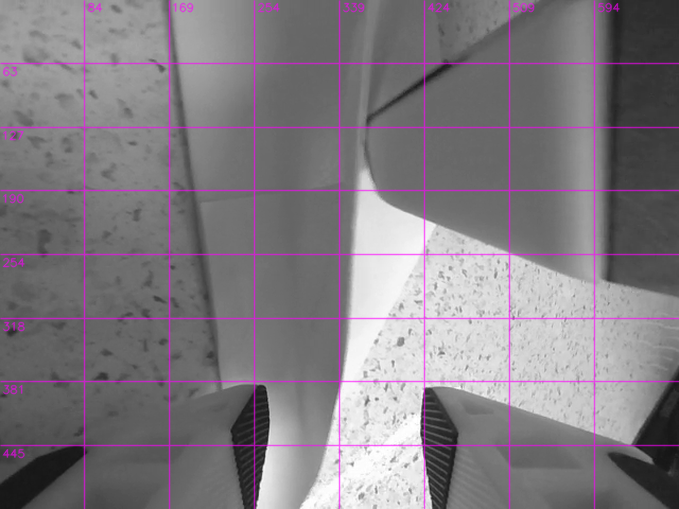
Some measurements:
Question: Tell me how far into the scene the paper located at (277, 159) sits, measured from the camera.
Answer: 10.8 centimeters

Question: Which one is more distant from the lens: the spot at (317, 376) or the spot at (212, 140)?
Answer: the spot at (317, 376)

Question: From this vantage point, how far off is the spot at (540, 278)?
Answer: 20.7 centimeters

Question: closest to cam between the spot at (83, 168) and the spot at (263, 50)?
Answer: the spot at (83, 168)

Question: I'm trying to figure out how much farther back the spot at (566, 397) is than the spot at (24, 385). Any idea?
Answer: 16.0 centimeters

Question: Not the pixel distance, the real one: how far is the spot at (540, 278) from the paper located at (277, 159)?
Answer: 15.8 centimeters

